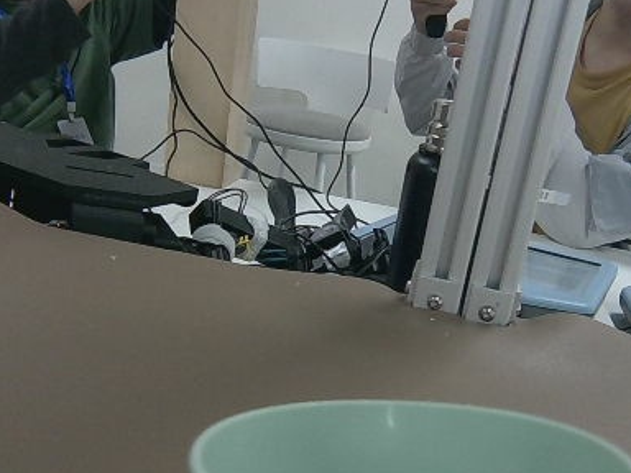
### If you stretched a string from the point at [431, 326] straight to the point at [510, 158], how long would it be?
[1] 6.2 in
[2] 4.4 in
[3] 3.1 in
[2] 4.4 in

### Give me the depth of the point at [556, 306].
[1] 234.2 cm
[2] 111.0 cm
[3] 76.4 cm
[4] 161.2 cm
[3] 76.4 cm

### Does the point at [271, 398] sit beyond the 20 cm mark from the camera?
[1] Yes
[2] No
[1] Yes

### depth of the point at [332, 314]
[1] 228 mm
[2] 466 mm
[2] 466 mm

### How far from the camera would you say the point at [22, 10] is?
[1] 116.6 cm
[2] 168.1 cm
[1] 116.6 cm

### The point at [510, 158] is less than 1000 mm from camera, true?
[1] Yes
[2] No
[1] Yes

